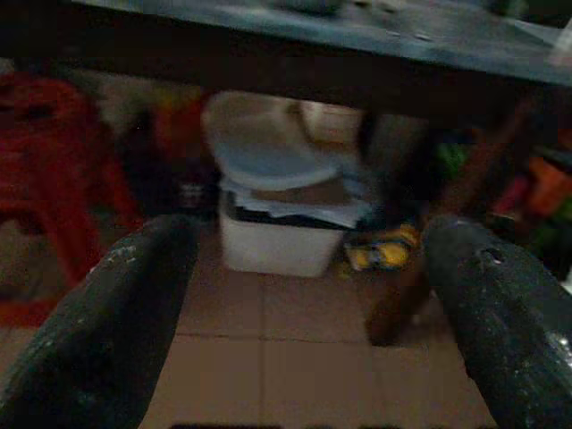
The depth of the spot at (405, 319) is 0.813 m.
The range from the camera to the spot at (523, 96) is 0.449 m.
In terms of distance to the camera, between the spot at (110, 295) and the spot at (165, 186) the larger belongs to the spot at (165, 186).
